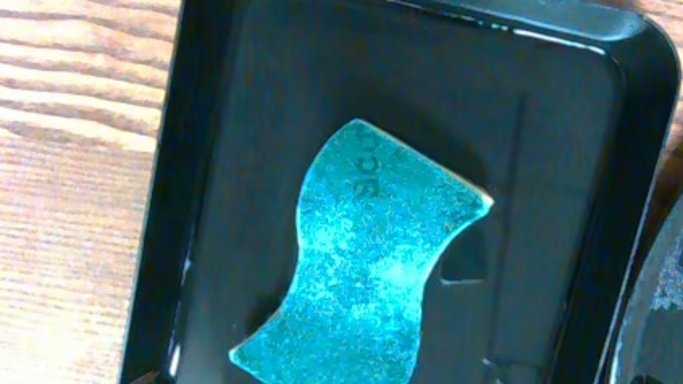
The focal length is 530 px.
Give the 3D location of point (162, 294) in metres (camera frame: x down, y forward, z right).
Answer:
(0.044, 0.234, -0.076)

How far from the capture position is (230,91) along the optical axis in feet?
0.786

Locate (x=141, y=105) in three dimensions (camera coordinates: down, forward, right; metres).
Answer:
(-0.038, 0.248, -0.089)

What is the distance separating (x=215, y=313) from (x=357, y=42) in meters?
0.139

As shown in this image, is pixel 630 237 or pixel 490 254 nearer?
pixel 630 237

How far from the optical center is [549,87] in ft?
0.727

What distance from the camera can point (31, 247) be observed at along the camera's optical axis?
0.259 m

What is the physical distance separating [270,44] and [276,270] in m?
0.100

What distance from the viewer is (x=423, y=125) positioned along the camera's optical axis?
0.757ft

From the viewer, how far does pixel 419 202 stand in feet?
0.669

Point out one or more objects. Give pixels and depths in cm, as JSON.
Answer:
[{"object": "rectangular tray", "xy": [204, 168], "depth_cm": 24.2}, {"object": "sponge", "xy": [365, 273], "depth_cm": 21.1}]

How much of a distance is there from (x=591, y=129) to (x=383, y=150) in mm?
96

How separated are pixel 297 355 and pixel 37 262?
13.5cm

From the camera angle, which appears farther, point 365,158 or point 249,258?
point 249,258

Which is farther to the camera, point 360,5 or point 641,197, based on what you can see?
point 360,5

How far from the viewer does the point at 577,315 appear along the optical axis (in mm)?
224

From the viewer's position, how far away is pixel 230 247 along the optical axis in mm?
246

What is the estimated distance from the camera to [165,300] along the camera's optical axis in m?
0.238
